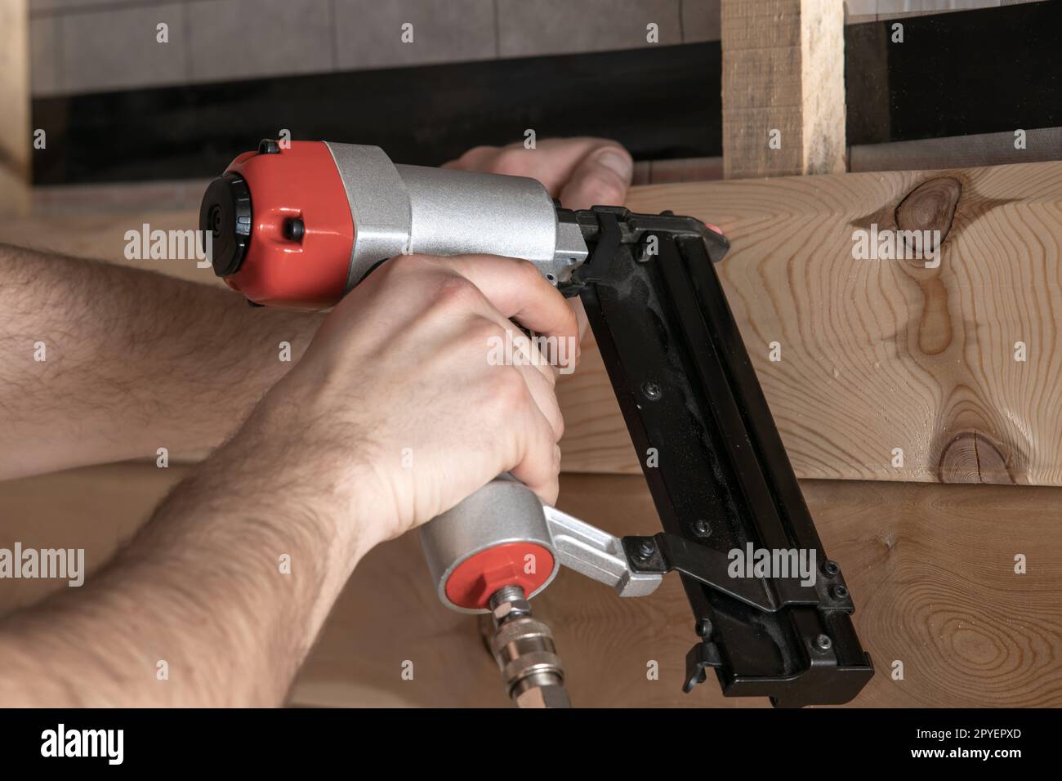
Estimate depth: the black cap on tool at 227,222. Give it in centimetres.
about 58.6 centimetres

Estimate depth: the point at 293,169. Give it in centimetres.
about 58.8 centimetres

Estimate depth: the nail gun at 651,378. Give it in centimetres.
about 64.0 centimetres

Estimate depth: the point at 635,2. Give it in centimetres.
about 84.0 centimetres

